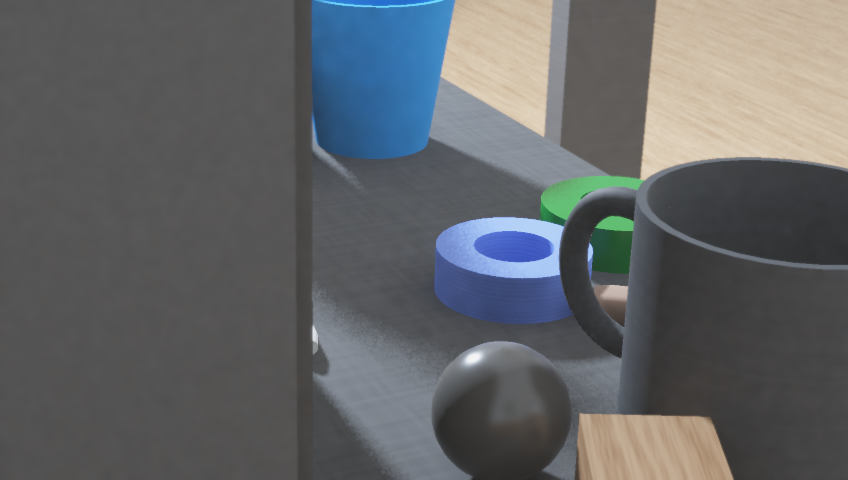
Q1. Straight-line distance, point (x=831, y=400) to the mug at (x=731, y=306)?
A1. Straight line: 39 millimetres.

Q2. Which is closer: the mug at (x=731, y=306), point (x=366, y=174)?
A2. The mug at (x=731, y=306).

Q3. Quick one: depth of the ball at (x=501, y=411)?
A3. Around 416 millimetres.

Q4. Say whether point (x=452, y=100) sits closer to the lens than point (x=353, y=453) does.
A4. Nope

